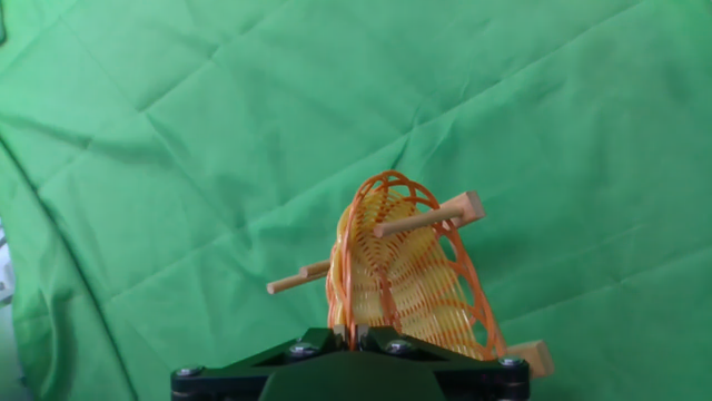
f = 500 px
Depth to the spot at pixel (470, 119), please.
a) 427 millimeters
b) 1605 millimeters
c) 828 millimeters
a)
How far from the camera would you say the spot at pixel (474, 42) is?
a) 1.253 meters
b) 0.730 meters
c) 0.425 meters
c)
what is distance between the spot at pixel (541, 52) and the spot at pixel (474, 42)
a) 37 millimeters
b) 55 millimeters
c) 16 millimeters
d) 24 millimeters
b)
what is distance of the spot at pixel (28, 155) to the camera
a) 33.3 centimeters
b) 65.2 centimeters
b)
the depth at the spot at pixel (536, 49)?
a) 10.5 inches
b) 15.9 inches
b)
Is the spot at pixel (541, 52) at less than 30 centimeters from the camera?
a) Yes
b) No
b)
